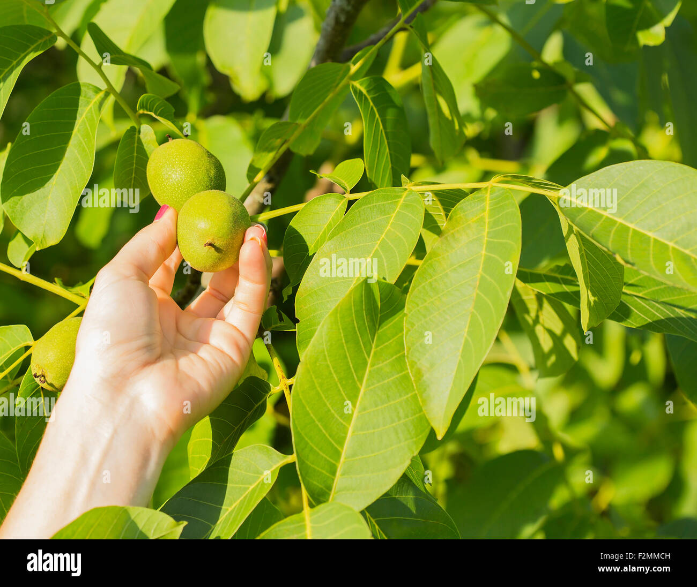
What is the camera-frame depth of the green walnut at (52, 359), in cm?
75.8
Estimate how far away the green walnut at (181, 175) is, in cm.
77.5
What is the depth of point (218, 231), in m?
0.748
